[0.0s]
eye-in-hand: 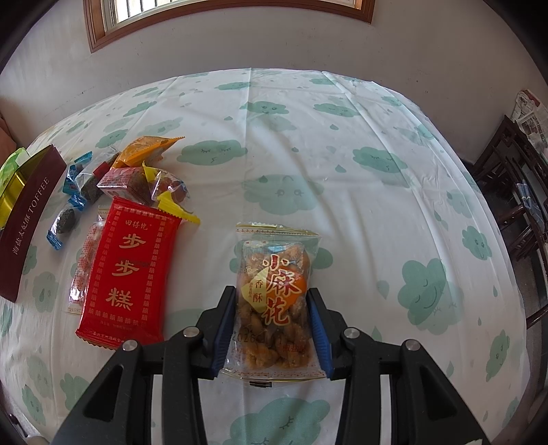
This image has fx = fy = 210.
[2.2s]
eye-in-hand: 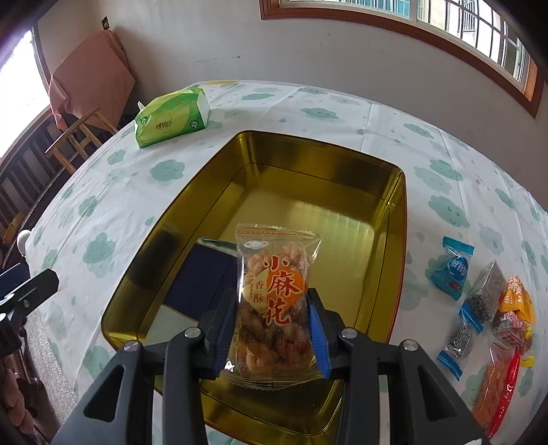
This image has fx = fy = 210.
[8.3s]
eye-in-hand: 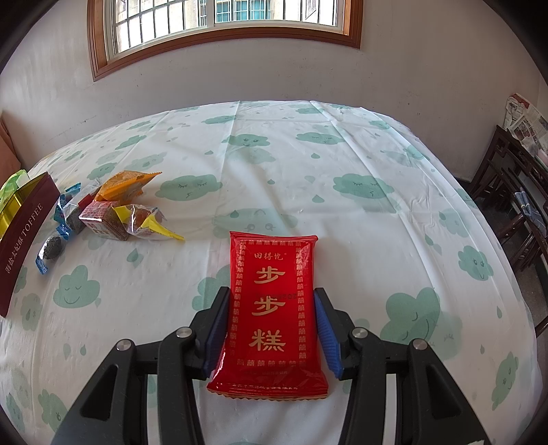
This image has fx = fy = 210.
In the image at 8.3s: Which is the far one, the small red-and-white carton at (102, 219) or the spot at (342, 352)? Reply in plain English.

The small red-and-white carton at (102, 219) is the more distant one.

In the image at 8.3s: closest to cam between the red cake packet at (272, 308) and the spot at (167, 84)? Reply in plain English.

It's the red cake packet at (272, 308).

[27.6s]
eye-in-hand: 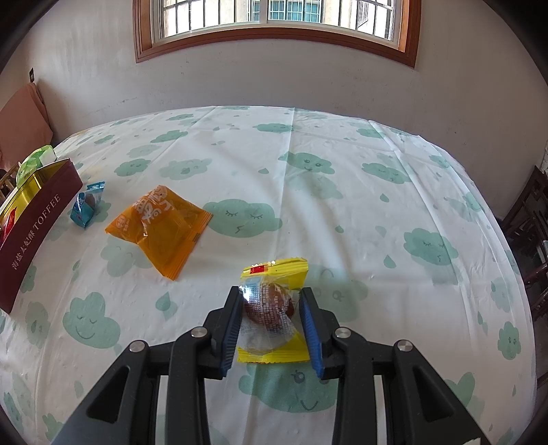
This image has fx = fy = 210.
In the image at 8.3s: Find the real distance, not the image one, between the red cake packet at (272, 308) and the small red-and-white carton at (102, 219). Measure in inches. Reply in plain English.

It's about 5.7 inches.

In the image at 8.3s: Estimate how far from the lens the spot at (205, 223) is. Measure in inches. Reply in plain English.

The camera is 6.6 inches from the spot at (205, 223).

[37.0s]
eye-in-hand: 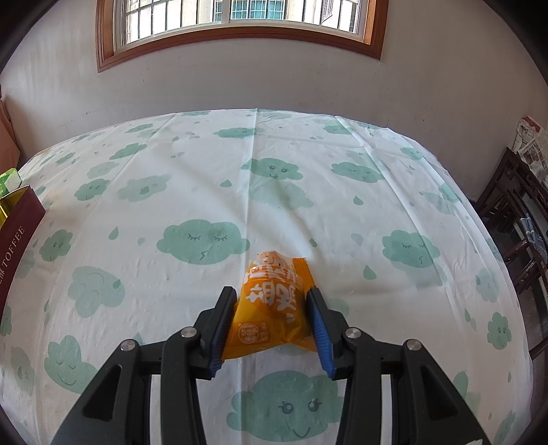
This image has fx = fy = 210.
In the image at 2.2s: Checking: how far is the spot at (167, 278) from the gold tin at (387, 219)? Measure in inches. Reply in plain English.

Approximately 8.6 inches.

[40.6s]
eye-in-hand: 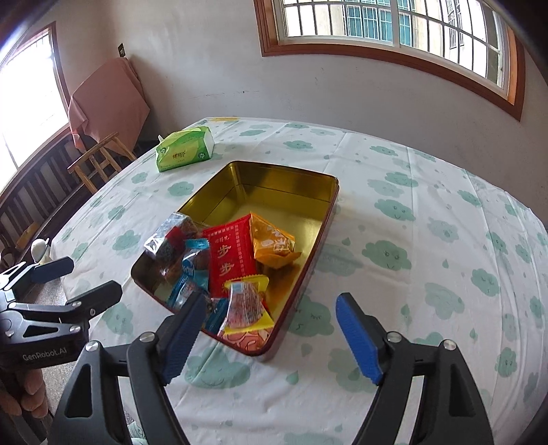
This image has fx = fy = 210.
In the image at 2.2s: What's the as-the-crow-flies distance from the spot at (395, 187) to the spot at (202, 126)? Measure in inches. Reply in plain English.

It's about 12.0 inches.

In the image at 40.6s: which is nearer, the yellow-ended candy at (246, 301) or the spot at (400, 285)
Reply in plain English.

I'd say the yellow-ended candy at (246, 301).

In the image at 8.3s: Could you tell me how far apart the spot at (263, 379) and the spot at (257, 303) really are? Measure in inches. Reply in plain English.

I'd say 1.6 inches.

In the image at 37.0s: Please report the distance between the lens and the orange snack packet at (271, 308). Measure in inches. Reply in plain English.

Somewhere near 3.6 inches.

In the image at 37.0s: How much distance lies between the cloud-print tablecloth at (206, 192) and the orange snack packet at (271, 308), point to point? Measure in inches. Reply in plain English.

Roughly 5.6 inches in a straight line.

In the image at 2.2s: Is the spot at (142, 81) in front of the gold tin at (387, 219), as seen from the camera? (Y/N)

N

